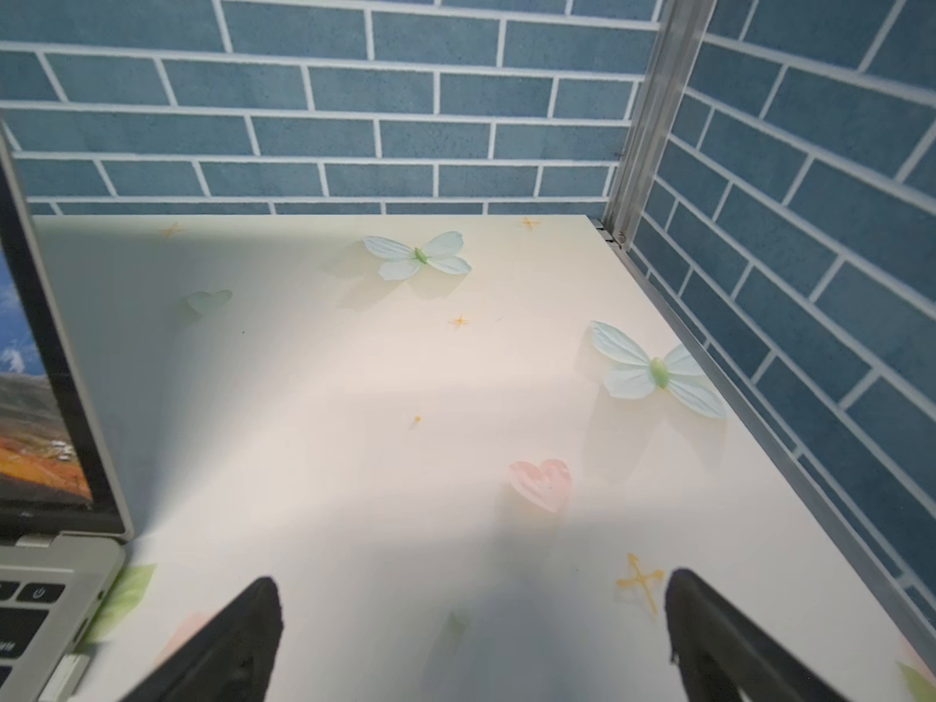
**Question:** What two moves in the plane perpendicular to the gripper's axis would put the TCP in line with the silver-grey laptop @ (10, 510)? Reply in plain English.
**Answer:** Move the gripper 213 mm left and 52 mm down.

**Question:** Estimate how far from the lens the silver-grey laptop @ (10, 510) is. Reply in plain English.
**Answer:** 185 mm, roughly.

